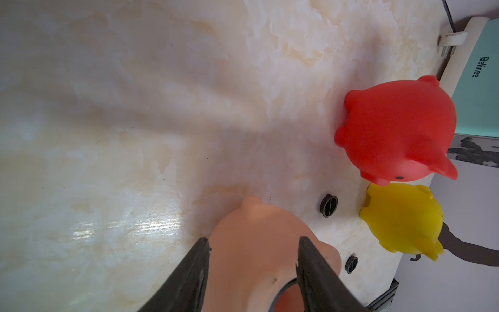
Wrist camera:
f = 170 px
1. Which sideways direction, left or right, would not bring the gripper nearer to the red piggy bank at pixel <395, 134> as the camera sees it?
Left
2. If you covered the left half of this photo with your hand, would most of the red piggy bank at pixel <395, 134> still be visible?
Yes
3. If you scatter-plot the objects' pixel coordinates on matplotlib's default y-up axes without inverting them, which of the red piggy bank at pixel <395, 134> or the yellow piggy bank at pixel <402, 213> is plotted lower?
The red piggy bank
